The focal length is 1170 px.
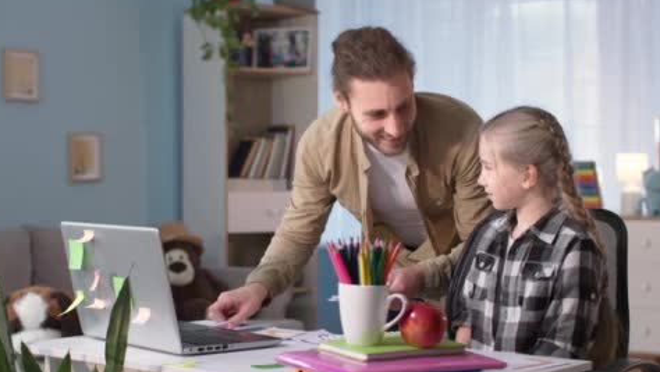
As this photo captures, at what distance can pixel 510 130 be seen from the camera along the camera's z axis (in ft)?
7.57

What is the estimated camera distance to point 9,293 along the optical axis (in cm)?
423

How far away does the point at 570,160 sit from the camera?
2.37 m

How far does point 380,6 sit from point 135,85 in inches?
60.0

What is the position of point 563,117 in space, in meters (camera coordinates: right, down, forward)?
(1.14, -0.33, 5.78)

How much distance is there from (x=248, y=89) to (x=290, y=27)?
373 mm

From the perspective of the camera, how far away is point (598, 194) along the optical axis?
5.49 m

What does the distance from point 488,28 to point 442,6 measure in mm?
283

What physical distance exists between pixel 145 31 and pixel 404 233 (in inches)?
113

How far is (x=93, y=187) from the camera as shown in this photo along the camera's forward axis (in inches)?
203

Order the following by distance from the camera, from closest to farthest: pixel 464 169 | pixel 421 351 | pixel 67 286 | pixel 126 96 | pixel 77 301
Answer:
1. pixel 421 351
2. pixel 77 301
3. pixel 464 169
4. pixel 67 286
5. pixel 126 96

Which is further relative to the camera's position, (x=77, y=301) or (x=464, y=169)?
(x=464, y=169)

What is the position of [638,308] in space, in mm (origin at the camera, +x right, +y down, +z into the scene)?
(1418, 563, 5411)

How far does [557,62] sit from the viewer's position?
229 inches

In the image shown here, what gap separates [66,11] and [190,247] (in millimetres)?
1140

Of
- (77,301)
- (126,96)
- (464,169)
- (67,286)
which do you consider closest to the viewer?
(77,301)

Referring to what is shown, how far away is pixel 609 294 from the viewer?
95.9 inches

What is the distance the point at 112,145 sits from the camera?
5.24 m

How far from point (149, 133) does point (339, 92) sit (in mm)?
2995

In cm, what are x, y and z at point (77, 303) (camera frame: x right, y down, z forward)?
(-48, 22, 224)

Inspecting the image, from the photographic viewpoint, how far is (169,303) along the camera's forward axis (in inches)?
79.0

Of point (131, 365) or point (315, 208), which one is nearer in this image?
point (131, 365)
